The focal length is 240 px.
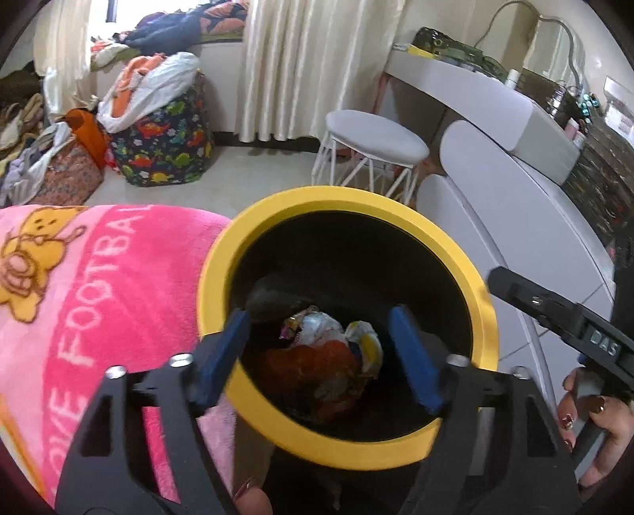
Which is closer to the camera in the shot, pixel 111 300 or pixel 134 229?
pixel 111 300

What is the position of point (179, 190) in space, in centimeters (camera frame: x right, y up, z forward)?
(-64.2, 29.0, 98.9)

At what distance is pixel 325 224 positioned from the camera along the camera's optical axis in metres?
0.274

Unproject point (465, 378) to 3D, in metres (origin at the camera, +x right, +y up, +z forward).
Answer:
(0.048, -0.041, 0.061)

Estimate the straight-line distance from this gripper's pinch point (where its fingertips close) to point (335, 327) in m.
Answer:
0.270

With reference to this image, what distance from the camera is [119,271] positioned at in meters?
0.176

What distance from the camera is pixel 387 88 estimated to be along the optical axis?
40.12 inches

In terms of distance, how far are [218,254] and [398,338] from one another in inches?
5.60

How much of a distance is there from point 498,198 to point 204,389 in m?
0.591

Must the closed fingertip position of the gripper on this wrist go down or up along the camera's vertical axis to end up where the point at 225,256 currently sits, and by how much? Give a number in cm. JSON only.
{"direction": "up", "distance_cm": 3.2}

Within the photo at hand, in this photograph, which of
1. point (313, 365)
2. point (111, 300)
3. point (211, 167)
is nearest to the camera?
point (111, 300)

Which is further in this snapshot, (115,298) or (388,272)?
(388,272)

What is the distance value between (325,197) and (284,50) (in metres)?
1.014

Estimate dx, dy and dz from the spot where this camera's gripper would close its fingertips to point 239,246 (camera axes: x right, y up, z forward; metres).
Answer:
(-0.064, 0.040, 0.065)

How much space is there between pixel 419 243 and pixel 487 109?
46.8 cm

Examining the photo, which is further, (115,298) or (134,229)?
(134,229)

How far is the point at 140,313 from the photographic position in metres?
0.160

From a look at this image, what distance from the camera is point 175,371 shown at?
63 millimetres

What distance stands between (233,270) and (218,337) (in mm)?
104

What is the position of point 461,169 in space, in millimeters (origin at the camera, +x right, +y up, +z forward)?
(387, 223, 549)

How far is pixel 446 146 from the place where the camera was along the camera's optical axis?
60.0 centimetres

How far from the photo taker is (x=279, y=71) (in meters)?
0.892

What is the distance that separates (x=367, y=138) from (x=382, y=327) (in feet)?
1.733

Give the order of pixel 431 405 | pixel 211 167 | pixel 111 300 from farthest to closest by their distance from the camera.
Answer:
pixel 211 167, pixel 111 300, pixel 431 405

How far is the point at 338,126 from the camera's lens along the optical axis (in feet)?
2.164

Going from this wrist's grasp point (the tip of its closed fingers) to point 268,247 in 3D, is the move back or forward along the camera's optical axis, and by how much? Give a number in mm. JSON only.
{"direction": "forward", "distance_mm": 109}

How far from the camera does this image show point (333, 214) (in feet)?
0.887
